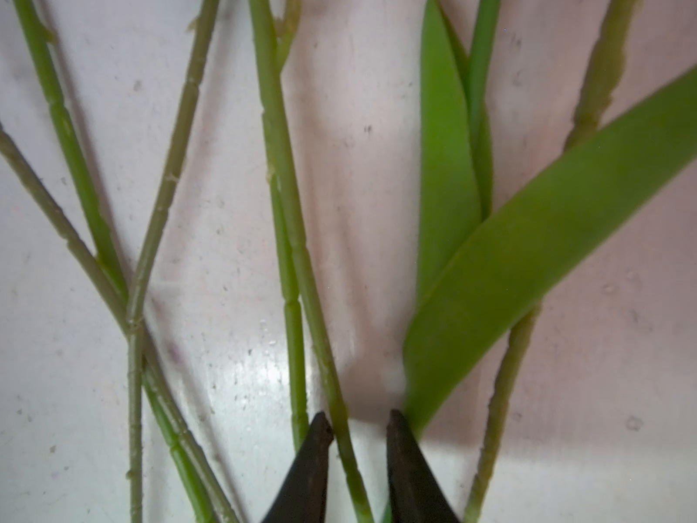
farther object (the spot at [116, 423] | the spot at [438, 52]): spot at [116, 423]
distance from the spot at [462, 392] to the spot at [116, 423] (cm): 14.1
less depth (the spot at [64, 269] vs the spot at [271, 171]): spot at [271, 171]
